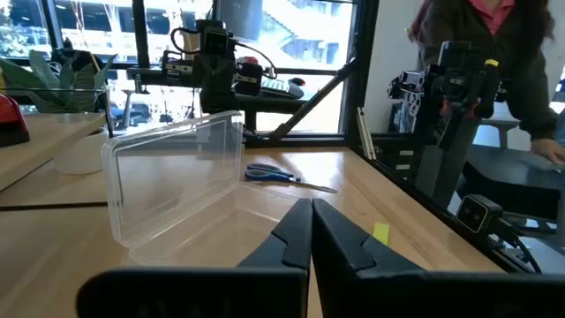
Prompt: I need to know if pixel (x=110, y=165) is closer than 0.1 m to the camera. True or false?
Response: false

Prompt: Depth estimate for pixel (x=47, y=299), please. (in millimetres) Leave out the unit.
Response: 287

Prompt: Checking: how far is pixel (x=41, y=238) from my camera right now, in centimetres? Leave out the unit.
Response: 37.4

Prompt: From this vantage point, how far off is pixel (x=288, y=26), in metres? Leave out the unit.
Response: 0.876

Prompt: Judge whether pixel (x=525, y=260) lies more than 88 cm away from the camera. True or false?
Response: false

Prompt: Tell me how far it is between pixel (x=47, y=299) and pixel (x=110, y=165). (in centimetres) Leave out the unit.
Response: 15.7

